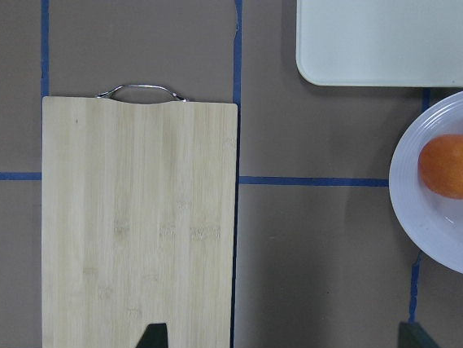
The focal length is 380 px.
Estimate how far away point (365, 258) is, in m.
0.492
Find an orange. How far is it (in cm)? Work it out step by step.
Pixel: (456, 163)
Endpoints: (456, 134), (456, 198)
Apparent span = 198 - 134 = 64 px
Actual span ~ 7.5 cm
Depth = focal length * actual span / apparent span = 380 * 7.5 / 64 = 44.5 cm
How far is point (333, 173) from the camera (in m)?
0.484
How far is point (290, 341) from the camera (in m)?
0.500
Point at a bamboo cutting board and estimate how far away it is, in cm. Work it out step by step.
Pixel: (138, 177)
Endpoints: (43, 227), (233, 232)
Apparent span = sqrt((233 - 43)**2 + (232 - 227)**2) = 190 px
Actual span ~ 23.7 cm
Depth = focal length * actual span / apparent span = 380 * 23.7 / 190 = 47.4 cm
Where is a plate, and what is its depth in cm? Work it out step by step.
Pixel: (462, 234)
Endpoints: (448, 97), (448, 266)
Apparent span = 266 - 97 = 169 px
Actual span ~ 20.8 cm
Depth = focal length * actual span / apparent span = 380 * 20.8 / 169 = 46.8 cm
